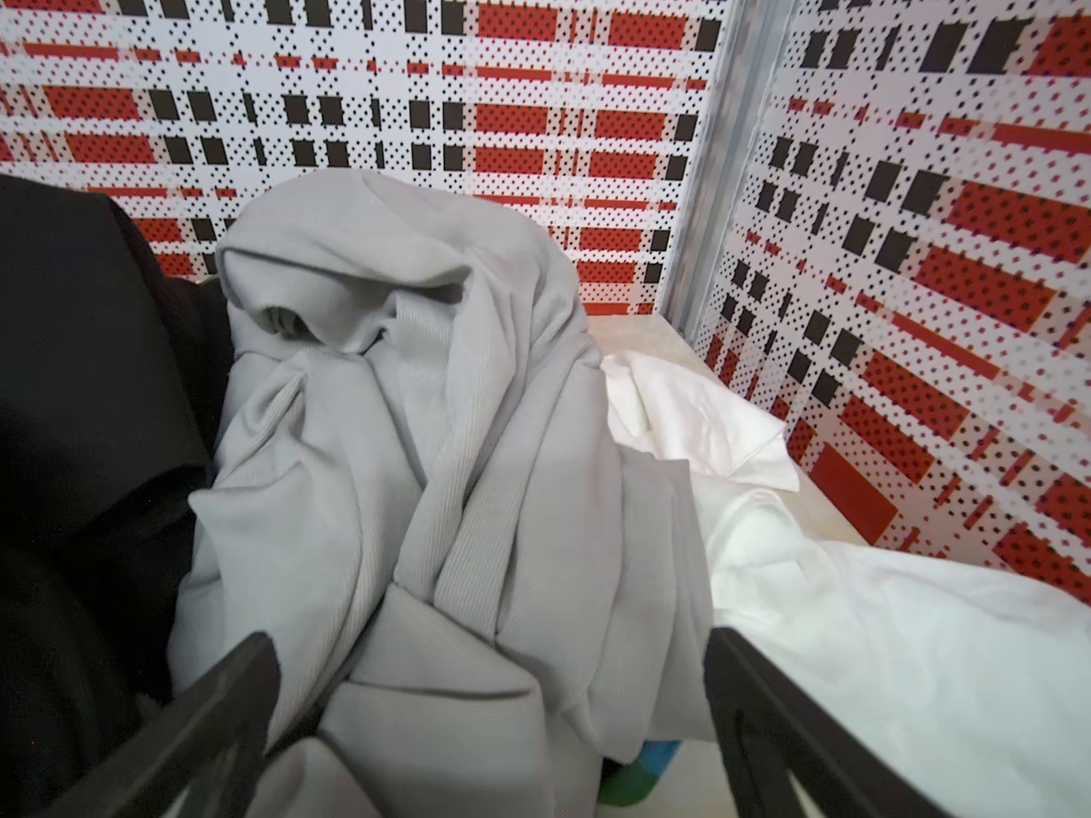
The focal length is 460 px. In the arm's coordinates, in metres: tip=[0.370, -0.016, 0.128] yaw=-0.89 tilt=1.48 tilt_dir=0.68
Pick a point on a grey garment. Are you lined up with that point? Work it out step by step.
Grey garment: at (481, 438)
Going straight down, the gripper lands at: (488, 711)
Offset right in the image ≈ -0.003 m
Offset up in the image ≈ 0.051 m
Image right, in the arm's axes = (cos(yaw), sin(yaw)) = (cos(-0.89), sin(-0.89)) = (0.629, -0.777)
Image up, in the arm's axes = (-sin(yaw), cos(yaw)) = (0.777, 0.629)
Move = offset right * image right + offset up * image up = -0.003 * (0.629, -0.777) + 0.051 * (0.777, 0.629) = (0.038, 0.034) m
New position = tip + move = (0.370, -0.016) + (0.038, 0.034) = (0.408, 0.018) m
Distance to move = sqrt(0.038^2 + 0.034^2) = 0.051 m
Lined up (within 0.02 m)? 0.051 >= 0.02, so no
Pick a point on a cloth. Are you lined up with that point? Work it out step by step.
Cloth: at (963, 666)
Going straight down, the gripper lands at: (488, 711)
Offset right in the image ≈ 0.177 m
Offset up in the image ≈ 0.039 m
Image right, in the arm's axes = (cos(yaw), sin(yaw)) = (cos(-0.89), sin(-0.89)) = (0.629, -0.777)
Image up, in the arm's axes = (-sin(yaw), cos(yaw)) = (0.777, 0.629)
Move = offset right * image right + offset up * image up = 0.177 * (0.629, -0.777) + 0.039 * (0.777, 0.629) = (0.142, -0.113) m
New position = tip + move = (0.370, -0.016) + (0.142, -0.113) = (0.512, -0.129) m
Distance to move = sqrt(0.142^2 + (-0.113)^2) = 0.181 m
Lined up (within 0.02 m)? 0.181 >= 0.02, so no
